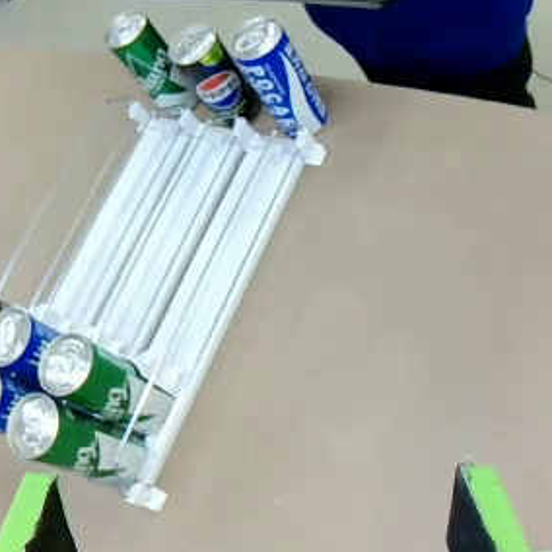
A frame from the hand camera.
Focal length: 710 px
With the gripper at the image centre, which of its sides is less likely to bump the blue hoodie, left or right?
left
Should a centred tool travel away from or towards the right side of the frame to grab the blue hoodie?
towards
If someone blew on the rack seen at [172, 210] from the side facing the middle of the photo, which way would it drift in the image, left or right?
left
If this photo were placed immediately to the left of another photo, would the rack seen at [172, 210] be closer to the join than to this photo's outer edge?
no
